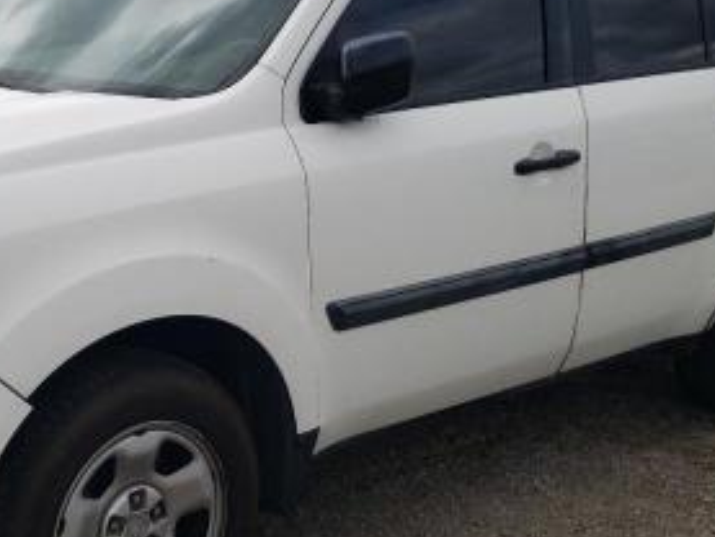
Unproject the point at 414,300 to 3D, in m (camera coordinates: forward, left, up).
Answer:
(3.59, -0.14, -0.08)

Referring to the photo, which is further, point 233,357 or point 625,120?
point 625,120

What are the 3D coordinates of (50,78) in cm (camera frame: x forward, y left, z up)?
(350, 77, 48)

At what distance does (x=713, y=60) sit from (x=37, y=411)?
2.68 metres

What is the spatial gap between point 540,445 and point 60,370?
240 centimetres

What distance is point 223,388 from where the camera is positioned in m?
3.26

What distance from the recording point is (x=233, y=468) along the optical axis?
3217mm

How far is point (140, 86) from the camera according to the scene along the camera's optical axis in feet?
10.9

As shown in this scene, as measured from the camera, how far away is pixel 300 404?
3354 millimetres

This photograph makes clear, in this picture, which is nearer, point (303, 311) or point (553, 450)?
point (303, 311)

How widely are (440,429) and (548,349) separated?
1009 mm

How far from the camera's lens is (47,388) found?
2.85 metres

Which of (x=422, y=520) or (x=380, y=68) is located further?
(x=422, y=520)

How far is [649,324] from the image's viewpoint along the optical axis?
4.48 meters

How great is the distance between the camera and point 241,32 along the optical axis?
341cm

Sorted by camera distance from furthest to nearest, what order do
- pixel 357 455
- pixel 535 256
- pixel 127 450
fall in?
1. pixel 357 455
2. pixel 535 256
3. pixel 127 450

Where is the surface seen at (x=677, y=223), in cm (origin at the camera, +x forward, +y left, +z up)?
(443, -95, 13)

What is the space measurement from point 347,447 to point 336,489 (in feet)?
2.59

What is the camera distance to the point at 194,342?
3.27 m

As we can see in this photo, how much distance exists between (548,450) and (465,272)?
52.3 inches

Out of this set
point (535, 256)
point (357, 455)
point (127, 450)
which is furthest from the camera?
point (357, 455)

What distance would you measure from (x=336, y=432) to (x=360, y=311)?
31 centimetres

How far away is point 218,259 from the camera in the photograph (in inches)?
122
